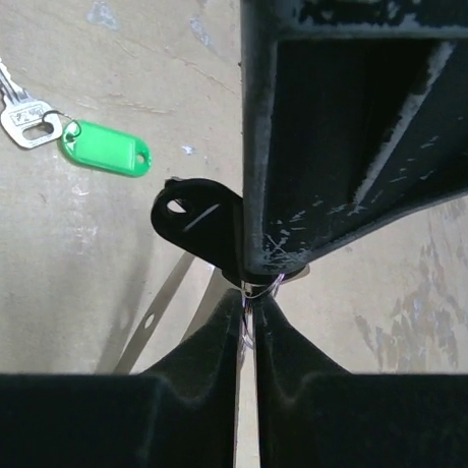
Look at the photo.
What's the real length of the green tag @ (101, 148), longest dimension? 1.8 inches
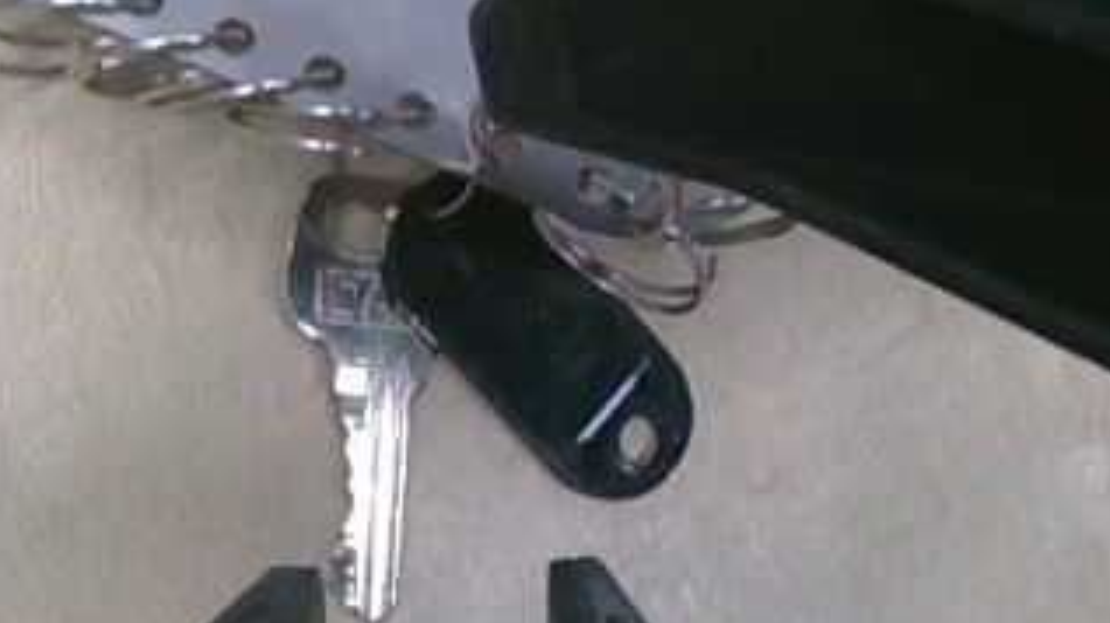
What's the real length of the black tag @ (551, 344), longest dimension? 1.9 inches
